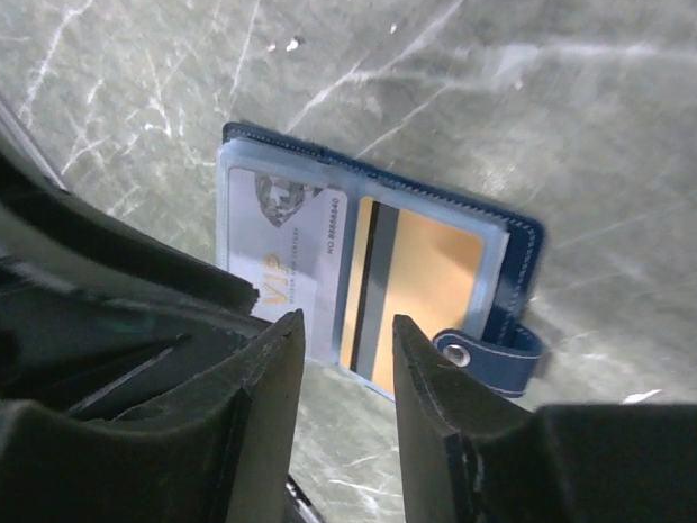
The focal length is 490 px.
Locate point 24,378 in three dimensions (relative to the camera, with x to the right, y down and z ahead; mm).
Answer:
(-87, 31, 132)

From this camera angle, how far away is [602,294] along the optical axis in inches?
6.43

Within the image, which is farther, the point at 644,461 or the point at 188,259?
the point at 188,259

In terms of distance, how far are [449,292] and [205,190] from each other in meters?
0.15

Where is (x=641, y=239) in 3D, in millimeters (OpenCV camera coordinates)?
(93, -7, 151)

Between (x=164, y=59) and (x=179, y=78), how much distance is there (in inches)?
0.56

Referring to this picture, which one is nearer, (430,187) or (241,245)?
(430,187)

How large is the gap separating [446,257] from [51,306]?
0.13 m

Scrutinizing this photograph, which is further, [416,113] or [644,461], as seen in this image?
[416,113]

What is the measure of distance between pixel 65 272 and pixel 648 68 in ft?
0.55

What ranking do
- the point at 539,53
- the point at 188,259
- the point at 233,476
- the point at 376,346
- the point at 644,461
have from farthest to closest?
the point at 376,346
the point at 188,259
the point at 539,53
the point at 233,476
the point at 644,461

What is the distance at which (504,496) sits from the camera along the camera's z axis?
3.7cm

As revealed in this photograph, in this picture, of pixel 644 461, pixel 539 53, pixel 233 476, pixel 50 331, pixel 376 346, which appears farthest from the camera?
pixel 376 346

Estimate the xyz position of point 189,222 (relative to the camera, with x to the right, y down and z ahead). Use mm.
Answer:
(-94, -23, 292)

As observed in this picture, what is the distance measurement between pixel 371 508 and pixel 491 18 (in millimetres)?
250

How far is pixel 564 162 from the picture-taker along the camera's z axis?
15.8 cm

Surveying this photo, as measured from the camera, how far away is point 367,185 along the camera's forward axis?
0.20 meters

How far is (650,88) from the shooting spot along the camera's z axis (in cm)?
13.8

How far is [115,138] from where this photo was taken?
1.023ft

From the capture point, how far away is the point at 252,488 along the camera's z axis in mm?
76

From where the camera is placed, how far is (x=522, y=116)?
161mm

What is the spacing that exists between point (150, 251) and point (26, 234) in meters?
0.05

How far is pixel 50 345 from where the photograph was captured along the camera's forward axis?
132 mm
